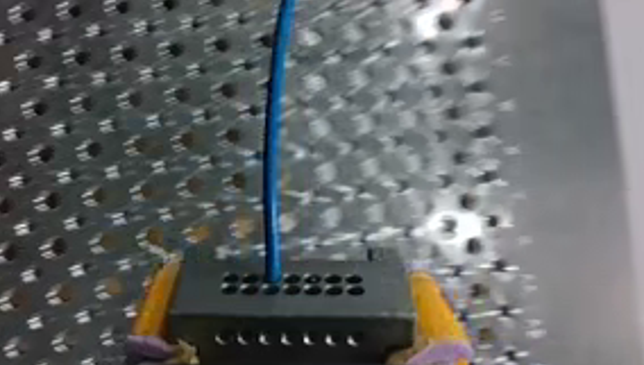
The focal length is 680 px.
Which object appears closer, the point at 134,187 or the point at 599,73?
the point at 134,187

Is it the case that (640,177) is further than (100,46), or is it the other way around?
(640,177)

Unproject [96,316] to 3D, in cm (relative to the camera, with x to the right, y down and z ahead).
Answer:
(-9.6, 5.7, 28.6)

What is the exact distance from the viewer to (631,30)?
0.33m

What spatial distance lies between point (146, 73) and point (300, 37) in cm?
6.8

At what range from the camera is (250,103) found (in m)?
0.29

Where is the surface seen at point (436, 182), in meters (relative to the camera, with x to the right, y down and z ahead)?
(0.051, 0.000, 0.305)

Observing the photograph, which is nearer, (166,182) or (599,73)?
(166,182)

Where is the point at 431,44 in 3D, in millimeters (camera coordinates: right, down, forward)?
(48, -61, 306)

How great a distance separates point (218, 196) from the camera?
293 millimetres

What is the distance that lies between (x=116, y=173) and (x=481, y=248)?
163 millimetres

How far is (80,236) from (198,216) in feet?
0.17

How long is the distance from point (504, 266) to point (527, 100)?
2.92 inches

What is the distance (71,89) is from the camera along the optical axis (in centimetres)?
28.6

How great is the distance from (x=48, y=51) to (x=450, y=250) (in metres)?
0.19

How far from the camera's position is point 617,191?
31.5cm

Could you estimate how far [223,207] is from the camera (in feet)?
0.96

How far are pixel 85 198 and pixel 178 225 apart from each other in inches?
1.61

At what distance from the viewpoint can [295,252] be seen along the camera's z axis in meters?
0.30

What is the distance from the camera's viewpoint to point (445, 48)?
30.6 cm

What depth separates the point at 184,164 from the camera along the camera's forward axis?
0.29m
